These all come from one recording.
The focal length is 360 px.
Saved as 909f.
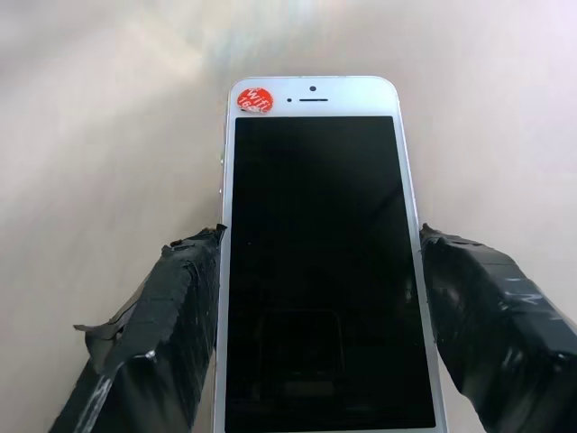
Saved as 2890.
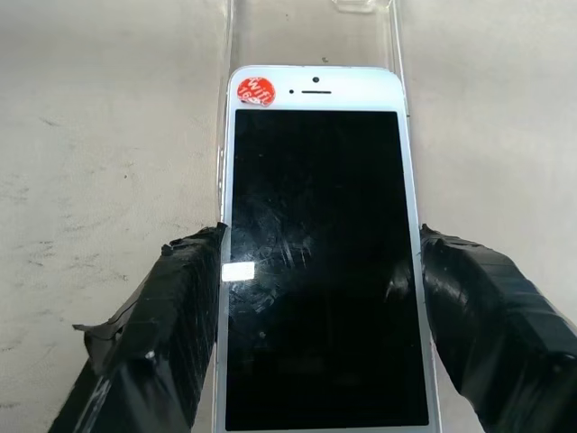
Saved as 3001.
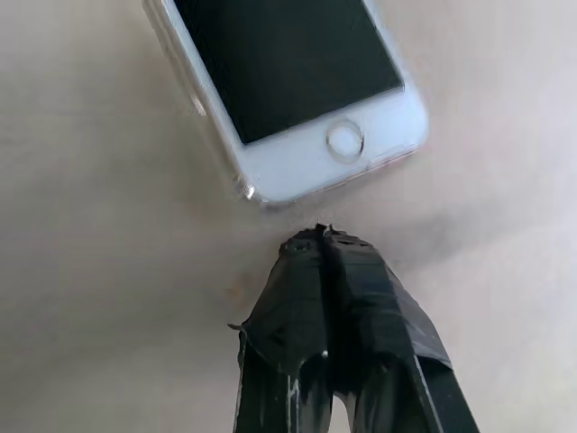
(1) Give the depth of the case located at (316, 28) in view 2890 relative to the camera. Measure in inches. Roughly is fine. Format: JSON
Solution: {"answer_in": 5}
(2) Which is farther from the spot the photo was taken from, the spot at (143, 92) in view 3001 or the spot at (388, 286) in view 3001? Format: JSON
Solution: {"answer": "spot at (143, 92) in view 3001"}
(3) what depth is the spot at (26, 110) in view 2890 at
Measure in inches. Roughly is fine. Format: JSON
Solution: {"answer_in": 5}
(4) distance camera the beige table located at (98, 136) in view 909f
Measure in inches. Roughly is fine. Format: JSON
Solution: {"answer_in": 5}
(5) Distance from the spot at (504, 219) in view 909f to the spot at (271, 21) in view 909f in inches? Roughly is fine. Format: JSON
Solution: {"answer_in": 5}
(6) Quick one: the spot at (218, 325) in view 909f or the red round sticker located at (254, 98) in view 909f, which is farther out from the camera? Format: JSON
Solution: {"answer": "red round sticker located at (254, 98) in view 909f"}
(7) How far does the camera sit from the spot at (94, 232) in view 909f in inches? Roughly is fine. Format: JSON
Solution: {"answer_in": 5}
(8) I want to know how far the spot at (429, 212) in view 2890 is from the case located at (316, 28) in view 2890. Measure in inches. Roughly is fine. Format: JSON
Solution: {"answer_in": 3}
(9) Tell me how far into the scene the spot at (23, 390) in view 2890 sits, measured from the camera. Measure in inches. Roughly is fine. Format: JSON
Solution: {"answer_in": 4}
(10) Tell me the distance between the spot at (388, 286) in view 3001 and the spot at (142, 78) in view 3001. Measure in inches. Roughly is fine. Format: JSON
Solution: {"answer_in": 3}
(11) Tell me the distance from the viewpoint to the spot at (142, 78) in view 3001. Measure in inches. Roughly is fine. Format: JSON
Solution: {"answer_in": 4}
